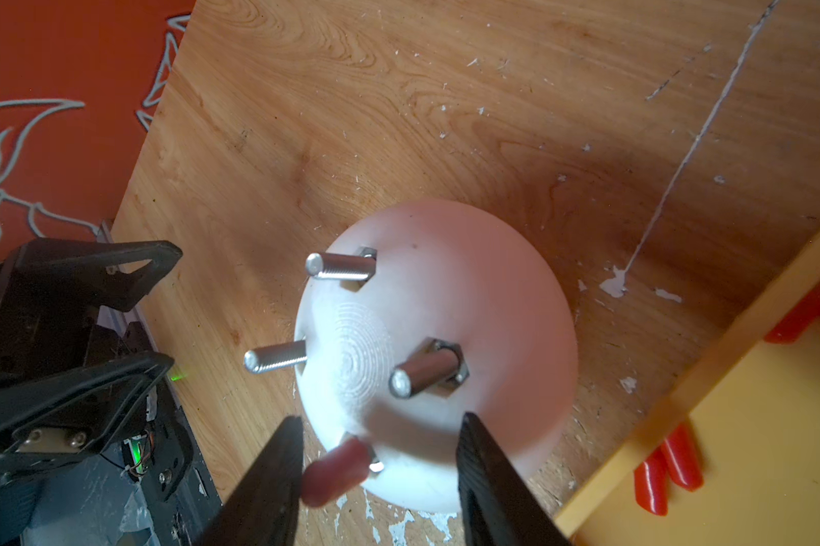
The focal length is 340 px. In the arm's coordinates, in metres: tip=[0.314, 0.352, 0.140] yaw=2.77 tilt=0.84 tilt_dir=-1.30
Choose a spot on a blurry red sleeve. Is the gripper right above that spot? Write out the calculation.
Blurry red sleeve: at (332, 470)
Going straight down, the gripper lands at: (396, 426)
Gap right in the picture ≈ -0.012 m
Gap up in the picture ≈ -0.009 m
Picture right, in the arm's axes = (cos(yaw), sin(yaw)) = (cos(2.77), sin(2.77)) = (-0.932, 0.363)
Picture up, in the arm's axes = (-sin(yaw), cos(yaw)) = (-0.363, -0.932)
Move = gap right × picture right + gap up × picture up = -0.012 × (-0.932, 0.363) + (-0.009) × (-0.363, -0.932) = (0.014, 0.004) m
Target = tip + move = (0.314, 0.352) + (0.014, 0.004) = (0.328, 0.356) m
Length of the move = √(0.014² + 0.004²) = 0.015 m
Lined up (within 0.02 m)? 0.015 < 0.02, so yes
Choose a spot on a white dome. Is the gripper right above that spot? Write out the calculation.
White dome: at (485, 310)
Going straight down, the gripper lands at: (396, 426)
Gap right in the picture ≈ 0.023 m
Gap up in the picture ≈ 0.032 m
Picture right, in the arm's axes = (cos(yaw), sin(yaw)) = (cos(2.77), sin(2.77)) = (-0.932, 0.363)
Picture up, in the arm's axes = (-sin(yaw), cos(yaw)) = (-0.363, -0.932)
Move = gap right × picture right + gap up × picture up = 0.023 × (-0.932, 0.363) + 0.032 × (-0.363, -0.932) = (-0.033, -0.021) m
Target = tip + move = (0.314, 0.352) + (-0.033, -0.021) = (0.281, 0.331) m
Length of the move = √((-0.033)² + (-0.021)²) = 0.039 m
Lined up (within 0.02 m)? 0.039 ≥ 0.02, so no
